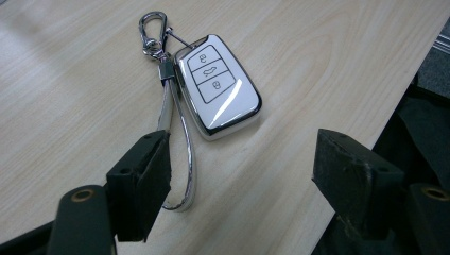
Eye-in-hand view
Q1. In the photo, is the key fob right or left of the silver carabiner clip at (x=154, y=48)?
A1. Right

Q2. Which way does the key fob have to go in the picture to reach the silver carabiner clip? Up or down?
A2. Up

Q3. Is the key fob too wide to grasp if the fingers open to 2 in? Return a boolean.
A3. False

